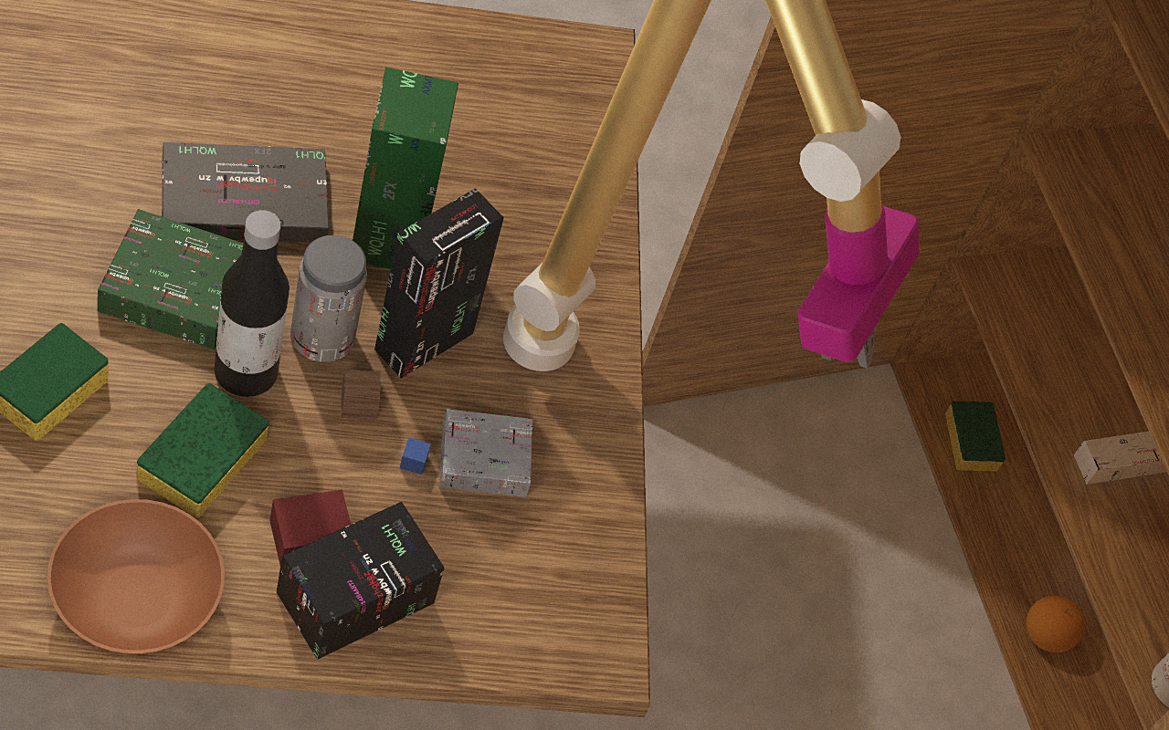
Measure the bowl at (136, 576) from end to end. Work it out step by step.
True size ≈ 15.0 cm
Edge pixels: (47, 576), (224, 576)
Size in pixels = 224 − 47 = 177 px
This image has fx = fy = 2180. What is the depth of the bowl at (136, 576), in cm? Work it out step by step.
Depth = focal length × true size / size in pixels = 2180 × 15.0 / 177 = 184.7 cm
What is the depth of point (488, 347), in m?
2.137
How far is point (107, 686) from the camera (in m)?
2.601
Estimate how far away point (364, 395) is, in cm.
203.9
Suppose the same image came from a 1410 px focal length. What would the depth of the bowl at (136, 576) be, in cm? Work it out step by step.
Depth = focal length × true size / size in pixels = 1410 × 15.0 / 177 = 119.5 cm
